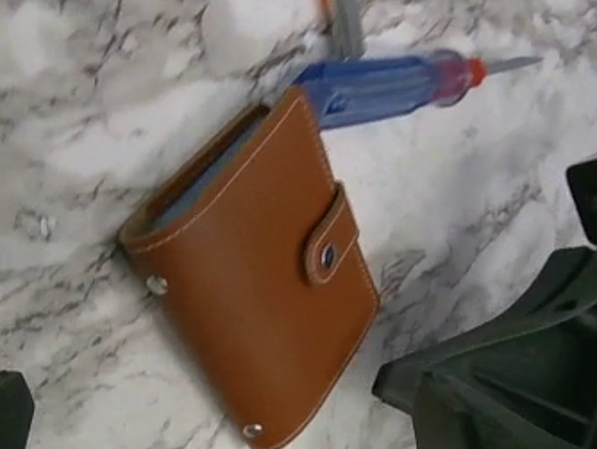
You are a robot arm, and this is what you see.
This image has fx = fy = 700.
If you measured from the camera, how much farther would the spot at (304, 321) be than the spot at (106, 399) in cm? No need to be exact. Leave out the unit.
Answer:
4
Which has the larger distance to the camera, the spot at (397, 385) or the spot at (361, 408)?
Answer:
spot at (361, 408)
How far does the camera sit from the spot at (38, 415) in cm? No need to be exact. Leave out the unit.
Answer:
18
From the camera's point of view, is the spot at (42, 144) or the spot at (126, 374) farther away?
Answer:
spot at (126, 374)
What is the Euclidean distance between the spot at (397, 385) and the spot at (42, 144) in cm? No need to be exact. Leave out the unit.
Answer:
15
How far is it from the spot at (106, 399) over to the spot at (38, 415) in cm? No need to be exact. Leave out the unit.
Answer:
2
